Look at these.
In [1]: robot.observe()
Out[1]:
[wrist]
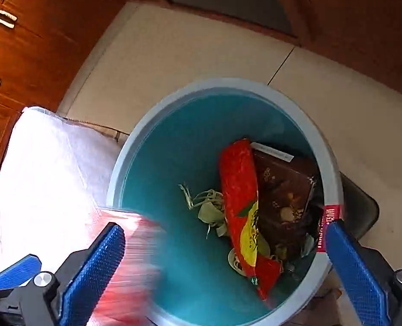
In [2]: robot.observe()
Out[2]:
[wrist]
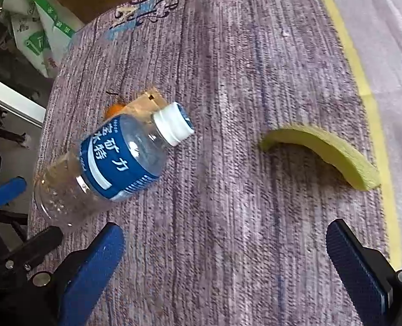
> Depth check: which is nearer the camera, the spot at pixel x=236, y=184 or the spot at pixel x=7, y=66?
The spot at pixel x=236, y=184.
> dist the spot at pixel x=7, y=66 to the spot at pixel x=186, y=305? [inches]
About 67.9 inches.
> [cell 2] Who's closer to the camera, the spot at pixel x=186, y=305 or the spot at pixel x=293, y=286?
The spot at pixel x=293, y=286.
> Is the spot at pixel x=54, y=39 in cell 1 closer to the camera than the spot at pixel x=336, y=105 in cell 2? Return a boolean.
False
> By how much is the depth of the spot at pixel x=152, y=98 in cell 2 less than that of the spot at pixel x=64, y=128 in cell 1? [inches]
9.0 inches.
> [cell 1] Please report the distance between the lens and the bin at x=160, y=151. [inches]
About 12.1 inches.
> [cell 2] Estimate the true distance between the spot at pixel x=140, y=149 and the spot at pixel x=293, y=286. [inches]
About 6.1 inches.
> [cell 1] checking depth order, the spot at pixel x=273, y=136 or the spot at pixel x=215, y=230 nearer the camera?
The spot at pixel x=273, y=136.
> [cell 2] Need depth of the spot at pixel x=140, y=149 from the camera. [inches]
About 7.9 inches.
